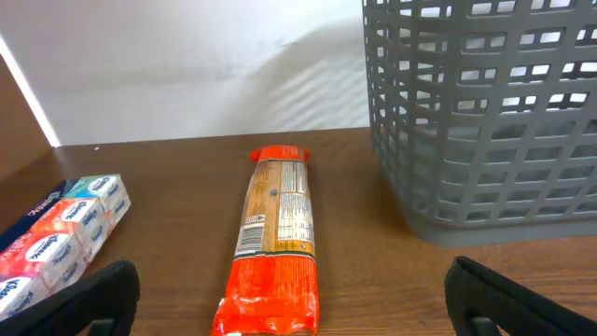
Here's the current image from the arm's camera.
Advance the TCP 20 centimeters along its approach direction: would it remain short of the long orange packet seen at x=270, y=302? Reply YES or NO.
NO.
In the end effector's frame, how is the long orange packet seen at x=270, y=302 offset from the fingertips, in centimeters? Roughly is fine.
Move 2 centimeters left, 14 centimeters down and 10 centimeters forward.
